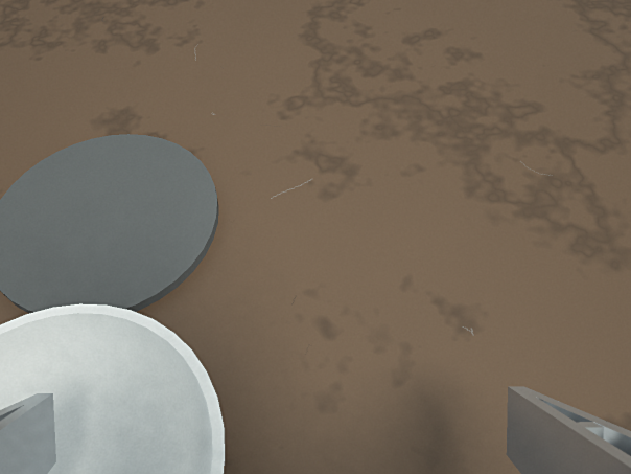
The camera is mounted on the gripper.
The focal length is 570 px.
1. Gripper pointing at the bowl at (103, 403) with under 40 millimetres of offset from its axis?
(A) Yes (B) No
B
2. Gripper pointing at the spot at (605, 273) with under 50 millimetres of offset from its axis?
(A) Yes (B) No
B
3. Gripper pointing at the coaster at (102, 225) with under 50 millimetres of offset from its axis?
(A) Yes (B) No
B
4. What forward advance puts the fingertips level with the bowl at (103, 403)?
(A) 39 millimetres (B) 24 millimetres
A
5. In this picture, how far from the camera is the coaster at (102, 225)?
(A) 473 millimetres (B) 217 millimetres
B
